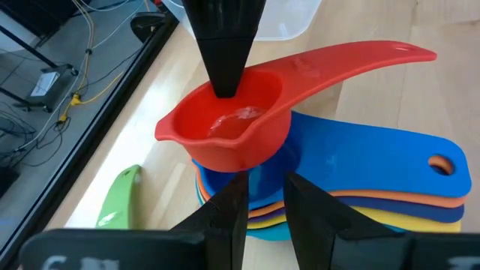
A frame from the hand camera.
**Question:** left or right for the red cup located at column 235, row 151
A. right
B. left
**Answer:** B

